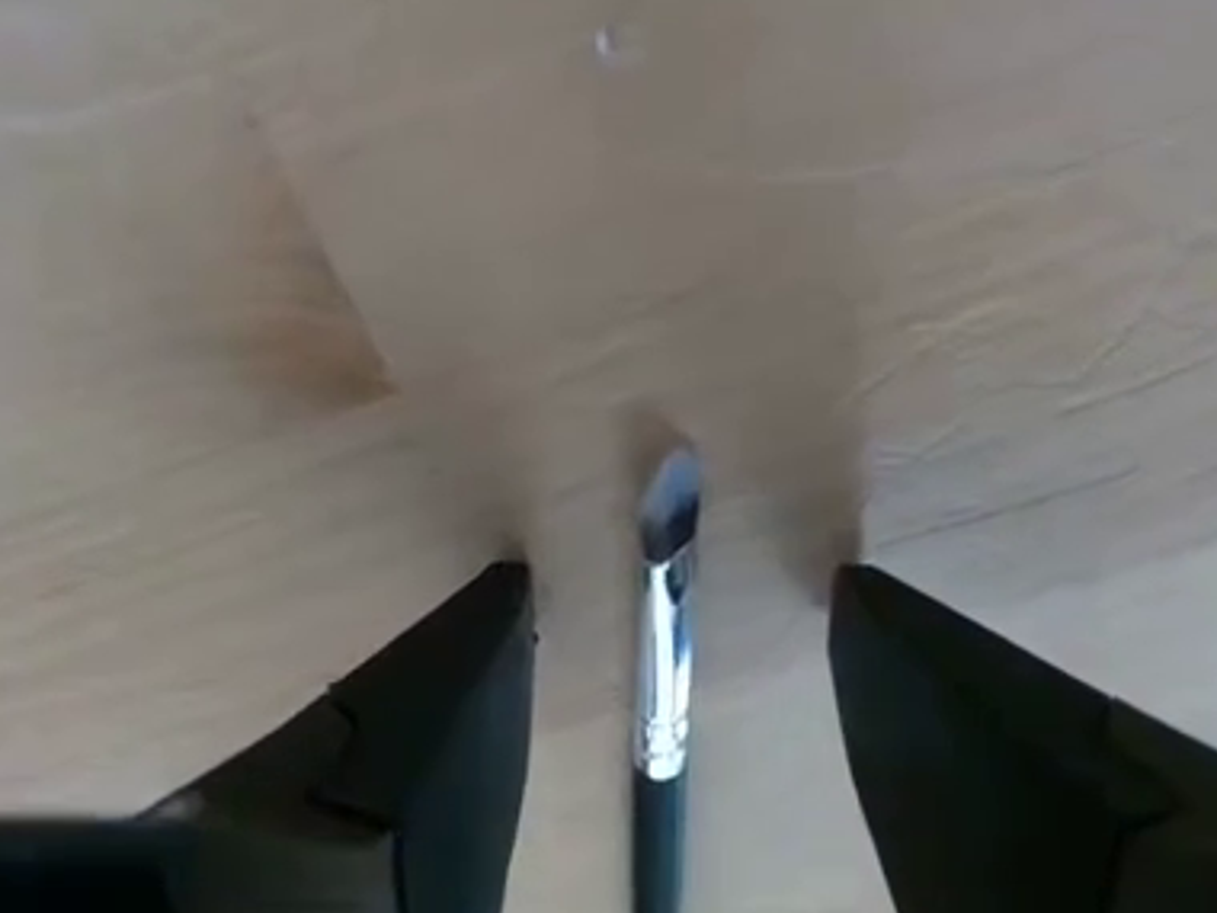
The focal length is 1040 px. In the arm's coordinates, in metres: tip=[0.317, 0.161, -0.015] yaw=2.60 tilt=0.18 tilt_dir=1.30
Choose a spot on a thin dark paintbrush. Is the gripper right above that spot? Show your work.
Thin dark paintbrush: pixel (664, 667)
Going straight down, the gripper lands at: (697, 606)
Gap right in the picture ≈ -0.004 m
Gap up in the picture ≈ -0.007 m
Picture right, in the arm's axes = (cos(yaw), sin(yaw)) = (cos(2.60), sin(2.60)) = (-0.857, 0.516)
Picture up, in the arm's axes = (-sin(yaw), cos(yaw)) = (-0.516, -0.857)
Move = gap right × picture right + gap up × picture up = -0.004 × (-0.857, 0.516) + (-0.007) × (-0.516, -0.857) = (0.007, 0.004) m
New position = tip + move = (0.317, 0.161) + (0.007, 0.004) = (0.324, 0.165) m
Length of the move = √(0.007² + 0.004²) = 0.008 m
Lined up (within 0.02 m)? 0.008 < 0.02, so yes
